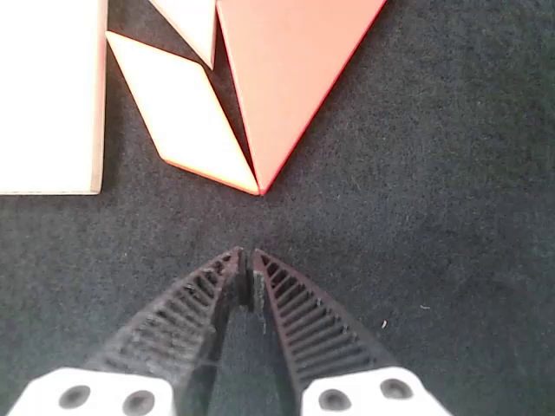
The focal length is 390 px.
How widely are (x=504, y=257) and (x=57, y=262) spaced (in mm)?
163

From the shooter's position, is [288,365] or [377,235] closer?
[288,365]

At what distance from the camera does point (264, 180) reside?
0.13 m

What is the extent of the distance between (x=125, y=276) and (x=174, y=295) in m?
0.05

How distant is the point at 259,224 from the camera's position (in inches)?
5.70

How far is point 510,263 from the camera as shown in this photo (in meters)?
0.15

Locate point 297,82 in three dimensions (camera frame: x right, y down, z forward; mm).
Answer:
(8, -40, 131)

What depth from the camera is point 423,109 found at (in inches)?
5.78

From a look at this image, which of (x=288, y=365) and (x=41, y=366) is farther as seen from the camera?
(x=41, y=366)

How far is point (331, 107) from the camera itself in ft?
0.48

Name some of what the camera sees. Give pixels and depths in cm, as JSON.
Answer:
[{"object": "large red triangle", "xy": [291, 69], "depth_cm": 13.2}, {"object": "orange parallelogram", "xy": [182, 120], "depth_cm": 12.7}]

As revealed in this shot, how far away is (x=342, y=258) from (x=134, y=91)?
0.09 m

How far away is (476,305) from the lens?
0.478 feet

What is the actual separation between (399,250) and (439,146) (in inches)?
1.63

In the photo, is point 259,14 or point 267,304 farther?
point 259,14

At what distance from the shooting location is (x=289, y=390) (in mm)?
85

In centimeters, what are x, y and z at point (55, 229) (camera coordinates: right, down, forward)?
(-7.8, 1.0, 14.2)

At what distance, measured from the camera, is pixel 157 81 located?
0.13 m
